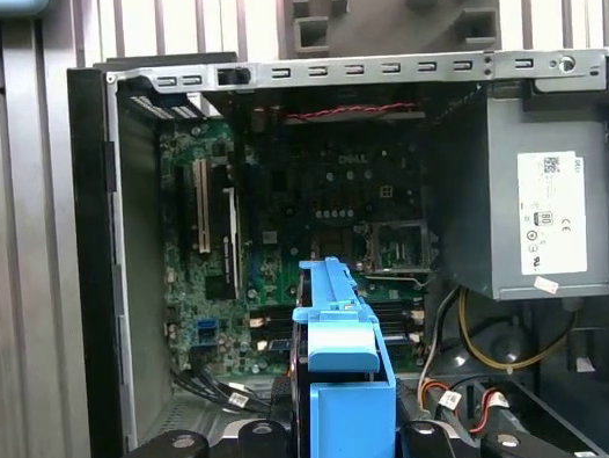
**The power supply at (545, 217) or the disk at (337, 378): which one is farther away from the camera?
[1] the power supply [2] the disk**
[1] the power supply

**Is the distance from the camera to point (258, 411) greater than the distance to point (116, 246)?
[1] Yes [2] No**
[1] Yes

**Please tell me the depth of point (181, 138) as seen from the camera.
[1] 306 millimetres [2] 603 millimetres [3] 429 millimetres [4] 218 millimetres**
[3] 429 millimetres

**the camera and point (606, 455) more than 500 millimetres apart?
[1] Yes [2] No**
[2] No

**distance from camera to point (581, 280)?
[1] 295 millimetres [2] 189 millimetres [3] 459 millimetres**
[1] 295 millimetres

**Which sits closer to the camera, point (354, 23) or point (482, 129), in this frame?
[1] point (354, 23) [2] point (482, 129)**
[2] point (482, 129)

